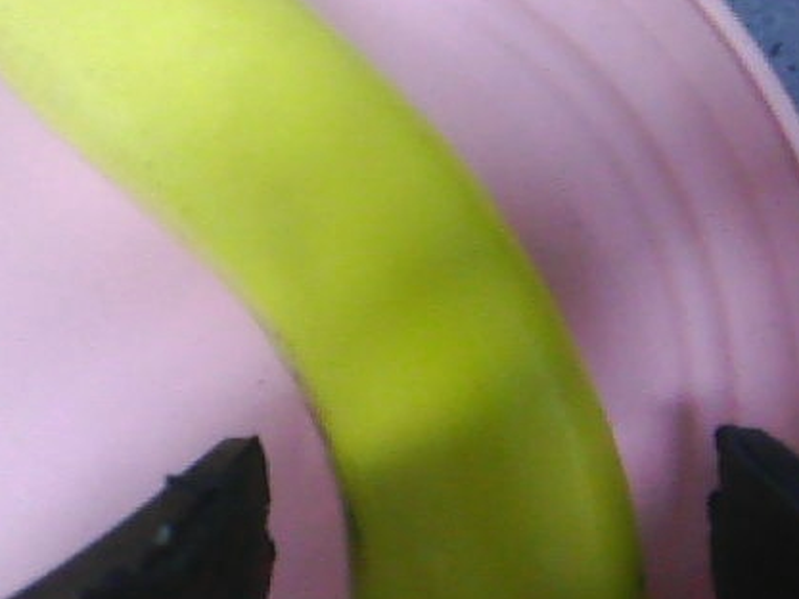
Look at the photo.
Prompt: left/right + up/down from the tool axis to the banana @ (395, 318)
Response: left: 0.5 inches, up: 0.8 inches

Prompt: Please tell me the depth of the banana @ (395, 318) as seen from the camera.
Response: 5.2 inches

